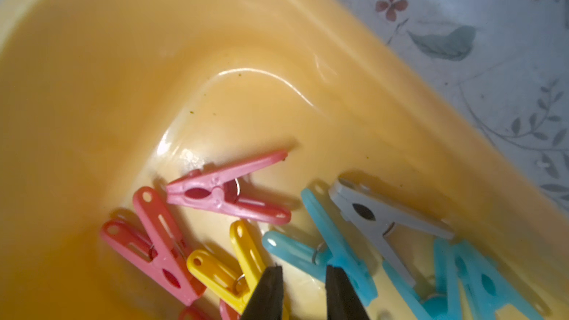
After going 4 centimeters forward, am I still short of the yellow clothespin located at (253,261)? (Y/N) N.
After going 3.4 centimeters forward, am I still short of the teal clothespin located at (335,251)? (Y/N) N.
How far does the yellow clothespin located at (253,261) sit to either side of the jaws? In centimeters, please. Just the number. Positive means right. -2.4
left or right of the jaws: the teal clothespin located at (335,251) right
